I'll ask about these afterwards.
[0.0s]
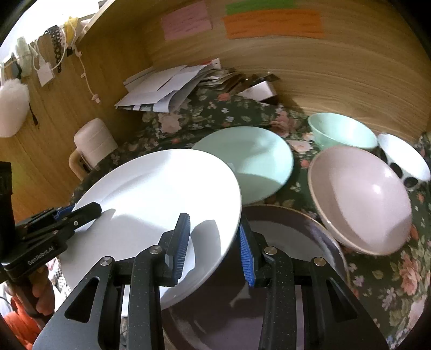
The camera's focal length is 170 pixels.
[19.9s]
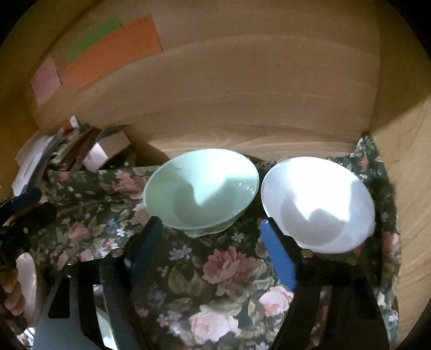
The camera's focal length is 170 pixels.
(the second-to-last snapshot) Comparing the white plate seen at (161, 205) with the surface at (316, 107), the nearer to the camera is the white plate seen at (161, 205).
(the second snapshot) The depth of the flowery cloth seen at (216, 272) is 165mm.
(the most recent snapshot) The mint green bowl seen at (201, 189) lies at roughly 260mm from the camera.
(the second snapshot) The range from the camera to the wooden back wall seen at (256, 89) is 192mm.
